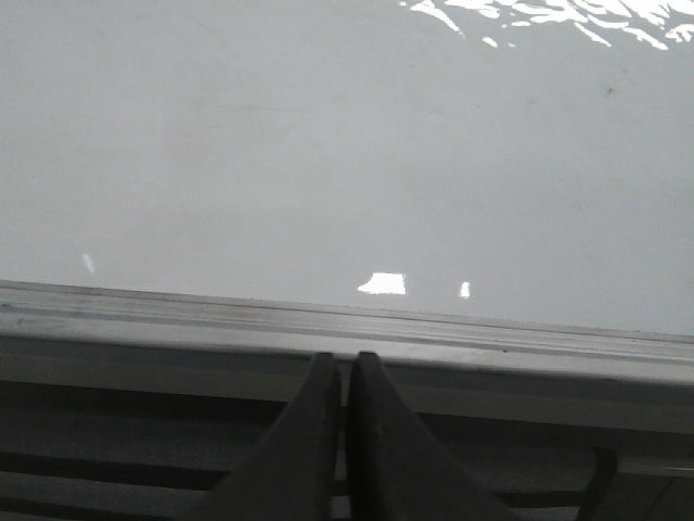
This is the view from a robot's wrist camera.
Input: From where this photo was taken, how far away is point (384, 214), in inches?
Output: 8.0 inches.
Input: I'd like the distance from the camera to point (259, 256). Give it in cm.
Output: 20.0 centimetres.
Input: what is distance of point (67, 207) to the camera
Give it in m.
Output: 0.198 metres.
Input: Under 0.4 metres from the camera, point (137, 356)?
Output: Yep.
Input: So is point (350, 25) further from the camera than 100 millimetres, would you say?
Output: Yep.
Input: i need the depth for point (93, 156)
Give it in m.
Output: 0.199 metres.
